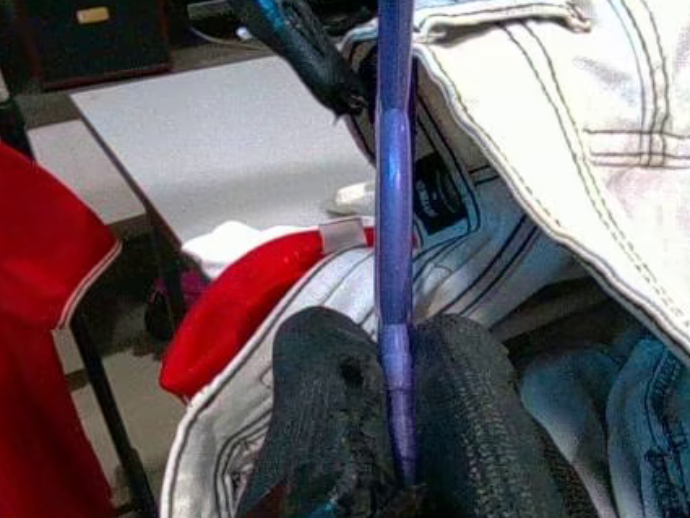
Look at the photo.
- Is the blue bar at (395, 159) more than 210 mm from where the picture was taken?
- no
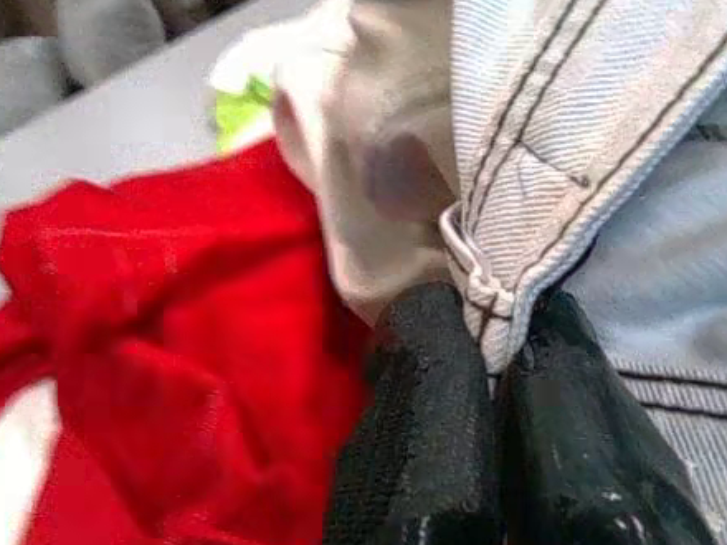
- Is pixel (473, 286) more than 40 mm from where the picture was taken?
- yes
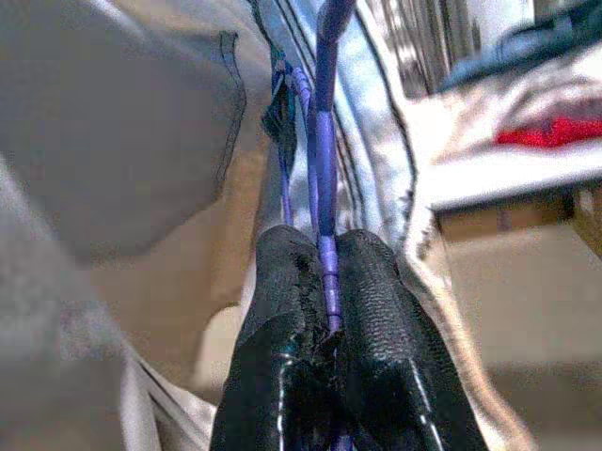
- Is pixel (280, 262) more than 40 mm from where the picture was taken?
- yes
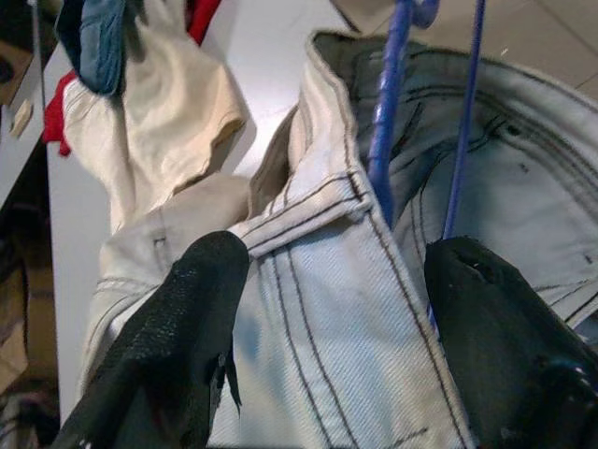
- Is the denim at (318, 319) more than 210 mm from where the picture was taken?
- no
